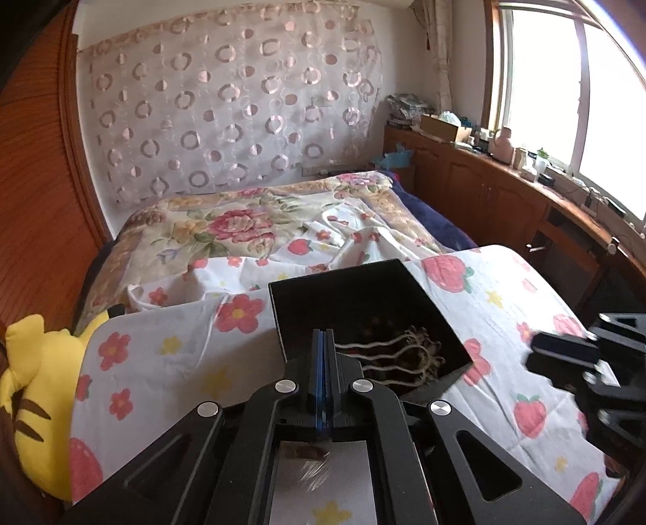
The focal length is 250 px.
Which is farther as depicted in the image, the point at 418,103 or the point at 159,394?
the point at 418,103

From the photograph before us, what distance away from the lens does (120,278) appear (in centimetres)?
61.6

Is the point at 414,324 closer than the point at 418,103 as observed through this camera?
Yes

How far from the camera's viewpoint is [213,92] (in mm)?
1263

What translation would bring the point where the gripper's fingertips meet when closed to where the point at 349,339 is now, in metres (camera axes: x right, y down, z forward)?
(0.025, 0.024, 0.090)

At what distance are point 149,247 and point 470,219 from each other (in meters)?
1.690

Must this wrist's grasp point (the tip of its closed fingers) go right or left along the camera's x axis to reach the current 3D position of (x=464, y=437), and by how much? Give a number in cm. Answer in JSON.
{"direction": "right", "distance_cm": 4.1}

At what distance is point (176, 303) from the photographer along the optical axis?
549 millimetres

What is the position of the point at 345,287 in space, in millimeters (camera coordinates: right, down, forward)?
(21, 11, 228)

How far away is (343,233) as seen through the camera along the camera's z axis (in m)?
0.869

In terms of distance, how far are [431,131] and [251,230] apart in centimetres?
144.9

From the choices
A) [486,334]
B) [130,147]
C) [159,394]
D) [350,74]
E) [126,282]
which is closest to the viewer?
[159,394]

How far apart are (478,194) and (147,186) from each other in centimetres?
230.2

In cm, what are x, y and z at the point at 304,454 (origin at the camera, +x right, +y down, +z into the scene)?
(-1.4, 13.5, 15.1)

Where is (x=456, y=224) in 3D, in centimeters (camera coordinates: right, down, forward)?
(88.5, -33.2, 145.8)

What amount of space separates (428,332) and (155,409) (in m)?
0.256

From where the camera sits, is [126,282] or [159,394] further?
[126,282]

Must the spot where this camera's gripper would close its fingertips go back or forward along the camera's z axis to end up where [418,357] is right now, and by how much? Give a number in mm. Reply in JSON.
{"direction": "forward", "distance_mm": 57}

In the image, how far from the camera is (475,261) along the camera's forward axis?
32.7 cm

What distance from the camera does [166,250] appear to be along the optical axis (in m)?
0.777

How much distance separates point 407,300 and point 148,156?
6.523ft

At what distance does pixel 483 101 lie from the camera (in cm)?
120.1

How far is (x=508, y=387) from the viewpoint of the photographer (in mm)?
178

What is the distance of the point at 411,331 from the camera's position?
0.206 m

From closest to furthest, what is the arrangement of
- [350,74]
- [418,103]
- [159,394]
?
1. [159,394]
2. [350,74]
3. [418,103]

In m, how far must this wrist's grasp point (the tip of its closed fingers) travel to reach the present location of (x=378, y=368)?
0.081

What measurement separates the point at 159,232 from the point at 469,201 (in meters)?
1.664
